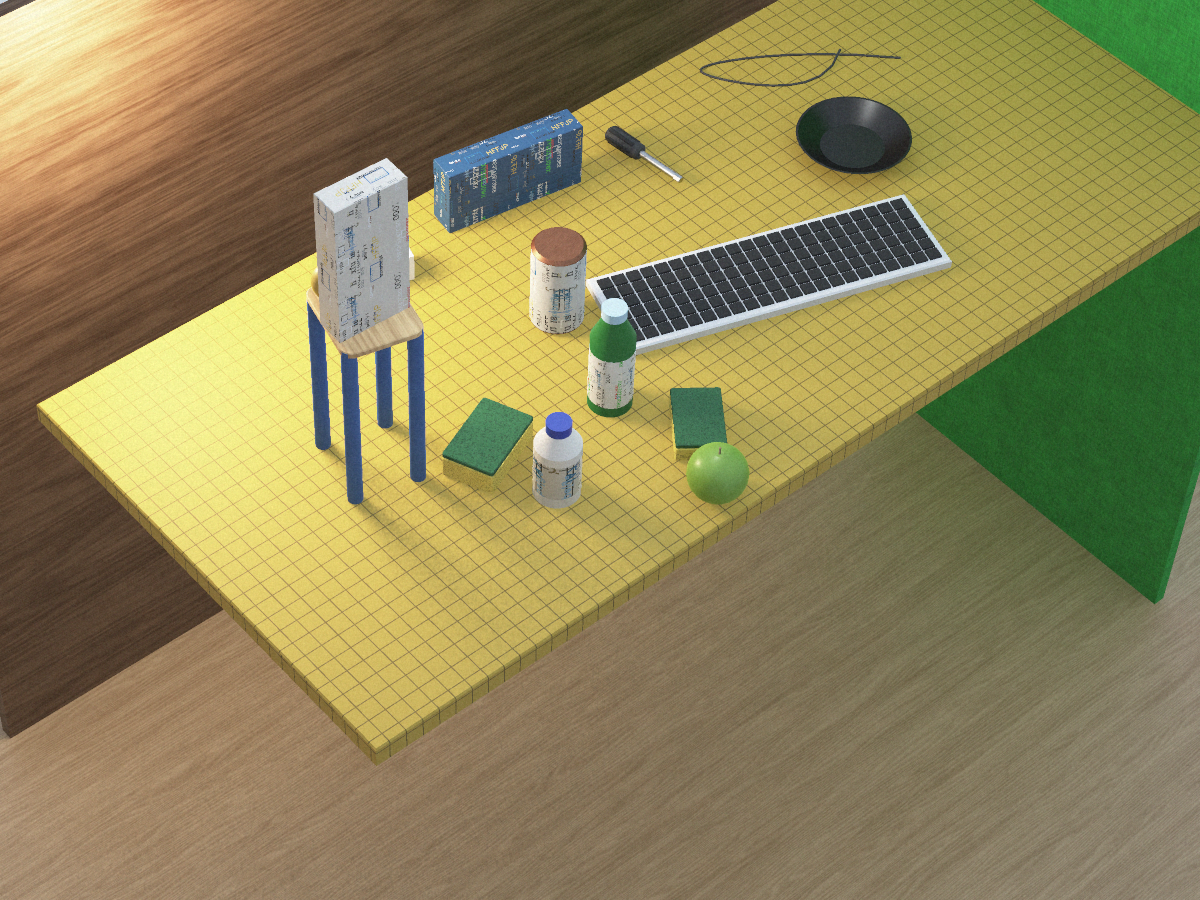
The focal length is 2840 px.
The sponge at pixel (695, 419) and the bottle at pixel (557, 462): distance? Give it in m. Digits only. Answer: 0.20
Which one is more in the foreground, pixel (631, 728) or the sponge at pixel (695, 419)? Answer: sponge at pixel (695, 419)
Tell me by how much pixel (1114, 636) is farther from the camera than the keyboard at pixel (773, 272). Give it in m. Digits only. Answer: 0.80
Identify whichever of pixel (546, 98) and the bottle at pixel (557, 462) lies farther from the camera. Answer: pixel (546, 98)
